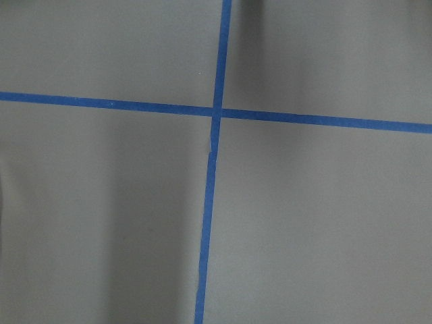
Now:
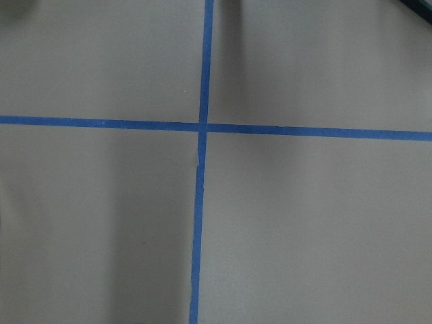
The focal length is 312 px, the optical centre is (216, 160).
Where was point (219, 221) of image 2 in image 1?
[229, 210]
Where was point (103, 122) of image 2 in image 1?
[112, 103]
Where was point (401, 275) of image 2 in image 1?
[414, 272]
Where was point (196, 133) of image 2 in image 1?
[210, 118]
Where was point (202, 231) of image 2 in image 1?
[212, 220]
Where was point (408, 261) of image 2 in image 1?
[422, 258]
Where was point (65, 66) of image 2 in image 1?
[73, 41]
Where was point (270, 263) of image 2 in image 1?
[281, 255]
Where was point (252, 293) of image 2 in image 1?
[260, 285]
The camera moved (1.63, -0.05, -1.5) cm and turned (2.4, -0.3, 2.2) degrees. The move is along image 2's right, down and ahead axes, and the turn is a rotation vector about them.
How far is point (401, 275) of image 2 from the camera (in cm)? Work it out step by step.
In image 1: (414, 272)
Lens distortion: small
With the camera's turn undone = (414, 272) rotated by (-2.4, 0.3, -2.2) degrees = (424, 279)
Shift in x = 424 − 401 = 23 px
Pixels from centre = 424 − 216 = 208 px
Depth = (focal length × move right − pixels from centre × move ahead) / shift = (312 × 1.63 − 208 × (-1.5)) / 23 = (508.56 − (-312)) / 23 = 820.56 / 23 = 35.7 cm
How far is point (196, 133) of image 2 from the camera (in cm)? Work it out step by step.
In image 1: (210, 118)
Lens distortion: small
With the camera's turn undone = (210, 118) rotated by (-2.4, 0.3, -2.2) degrees = (210, 131)
Shift in x = 210 − 196 = 14 px
Pixels from centre = 210 − 216 = -6 px
Depth = (focal length × move right − pixels from centre × move ahead) / shift = (312 × 1.63 − (-6) × (-1.5)) / 14 = (508.56 − 9) / 14 = 499.56 / 14 = 35.7 cm
